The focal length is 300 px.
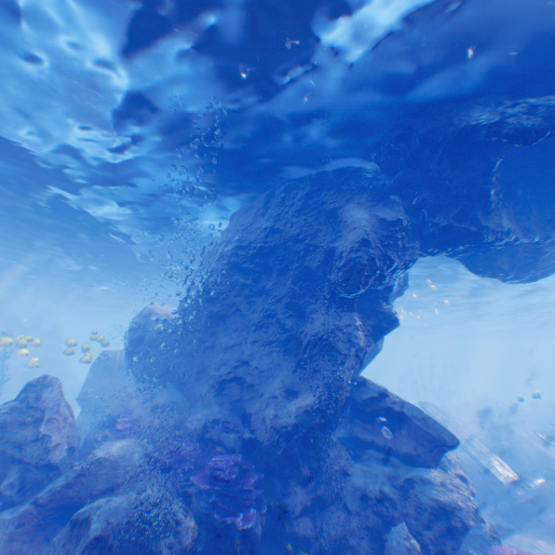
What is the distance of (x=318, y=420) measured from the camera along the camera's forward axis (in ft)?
29.7

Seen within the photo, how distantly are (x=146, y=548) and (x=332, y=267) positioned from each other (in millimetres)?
8372

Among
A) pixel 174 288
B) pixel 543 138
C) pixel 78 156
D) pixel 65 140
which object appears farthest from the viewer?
pixel 174 288

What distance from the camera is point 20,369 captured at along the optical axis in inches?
1323

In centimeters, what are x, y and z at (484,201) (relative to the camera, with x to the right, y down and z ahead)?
(627, -231, 910)

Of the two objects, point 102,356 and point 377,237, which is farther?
point 102,356

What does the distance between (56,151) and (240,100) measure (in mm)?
7210

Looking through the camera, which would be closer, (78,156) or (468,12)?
(468,12)

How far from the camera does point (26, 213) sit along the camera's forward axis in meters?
15.0

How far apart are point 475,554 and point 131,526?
34.9 ft

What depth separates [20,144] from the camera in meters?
10.1

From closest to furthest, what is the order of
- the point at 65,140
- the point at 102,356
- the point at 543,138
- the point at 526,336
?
the point at 543,138 < the point at 65,140 < the point at 102,356 < the point at 526,336

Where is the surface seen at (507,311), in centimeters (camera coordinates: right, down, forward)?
(2603, 383, 3437)

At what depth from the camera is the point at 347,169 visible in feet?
35.2

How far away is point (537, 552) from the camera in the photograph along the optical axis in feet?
38.6

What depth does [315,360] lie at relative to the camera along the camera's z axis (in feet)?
32.7

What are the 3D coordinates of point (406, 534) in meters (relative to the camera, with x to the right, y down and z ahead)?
(3.13, 6.25, 7.44)

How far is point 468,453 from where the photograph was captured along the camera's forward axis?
17527 millimetres

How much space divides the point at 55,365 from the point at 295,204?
41205 mm

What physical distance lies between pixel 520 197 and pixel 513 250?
6.52ft

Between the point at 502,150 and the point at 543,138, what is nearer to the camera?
the point at 543,138

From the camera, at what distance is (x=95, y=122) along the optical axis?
29.6 feet

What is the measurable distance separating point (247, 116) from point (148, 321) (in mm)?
10633
